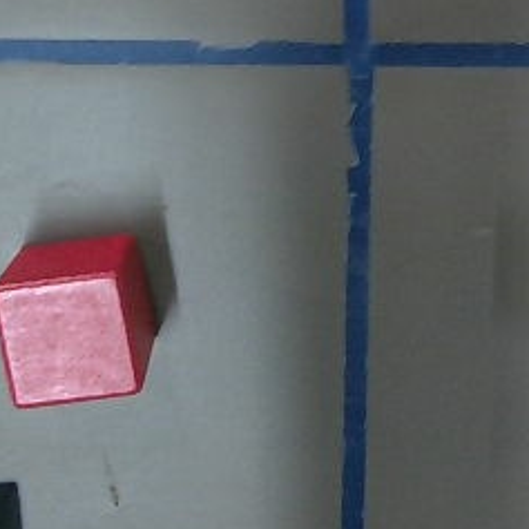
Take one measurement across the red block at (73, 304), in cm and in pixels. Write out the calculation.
Real size ≈ 6.0 cm
Edge pixels: (66, 241), (85, 398)
Size in pixels = √((85 − 66)² + (398 − 241)²) = 158 px
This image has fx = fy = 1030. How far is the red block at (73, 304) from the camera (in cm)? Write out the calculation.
Depth = focal length × real size ÷ size in pixels = 1030 × 6.0 ÷ 158 = 39.1 cm
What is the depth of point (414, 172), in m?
0.399
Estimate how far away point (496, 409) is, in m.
0.420
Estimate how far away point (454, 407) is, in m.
0.420
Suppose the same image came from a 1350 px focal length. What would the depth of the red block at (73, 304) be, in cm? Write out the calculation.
Depth = focal length × real size ÷ size in pixels = 1350 × 6.0 ÷ 158 = 51.3 cm
